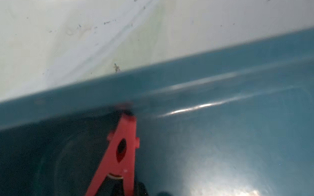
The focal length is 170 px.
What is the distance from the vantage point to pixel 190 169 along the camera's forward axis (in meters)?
0.101

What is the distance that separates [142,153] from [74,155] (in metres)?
0.037

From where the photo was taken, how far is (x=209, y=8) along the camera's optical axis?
9.9 cm

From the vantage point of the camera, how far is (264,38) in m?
0.103

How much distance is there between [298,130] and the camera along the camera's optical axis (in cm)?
10.5

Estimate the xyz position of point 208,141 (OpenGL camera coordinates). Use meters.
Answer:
(0.027, -0.022, -0.101)

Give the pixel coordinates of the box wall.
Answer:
(232,64)

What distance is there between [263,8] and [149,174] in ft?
0.350

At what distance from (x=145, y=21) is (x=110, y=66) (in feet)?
0.104

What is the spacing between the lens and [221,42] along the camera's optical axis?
10.1cm

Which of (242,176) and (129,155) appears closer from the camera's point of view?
(129,155)

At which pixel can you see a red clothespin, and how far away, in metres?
(120,160), 0.084 metres

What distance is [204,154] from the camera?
10.1cm

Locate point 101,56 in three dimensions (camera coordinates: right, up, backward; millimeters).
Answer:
(-33, 22, -94)

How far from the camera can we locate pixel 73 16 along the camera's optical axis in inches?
3.55

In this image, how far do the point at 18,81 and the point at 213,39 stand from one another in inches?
4.59

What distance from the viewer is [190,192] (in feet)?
0.332

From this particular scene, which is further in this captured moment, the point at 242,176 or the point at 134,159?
the point at 242,176
